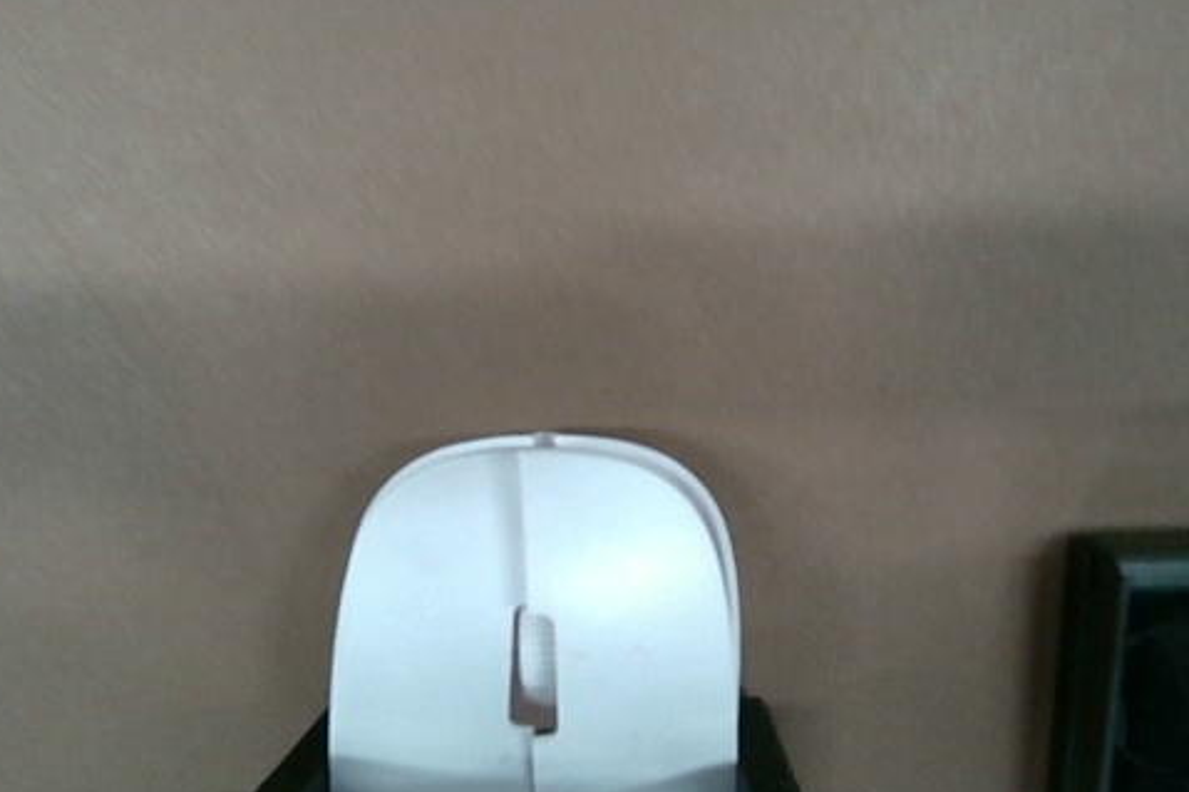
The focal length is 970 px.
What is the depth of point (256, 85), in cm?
13.6
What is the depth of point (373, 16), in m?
0.134
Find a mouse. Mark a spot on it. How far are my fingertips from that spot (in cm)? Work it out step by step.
Where the fingertips would meet: pixel (545, 781), depth ≈ 16.4 cm
Mouse: pixel (534, 686), depth ≈ 14.2 cm
Forward = object depth − fingertip depth = 14.2 − 16.4 = -2.2 cm
Right of the fingertips ≈ 0.0 cm
Down from the fingertips ≈ -2.3 cm
Distance = √(forward² + right² + down²) = √((-2.2)² + 0.0² + (-2.3)²) = 3.2 cm
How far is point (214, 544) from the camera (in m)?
0.148
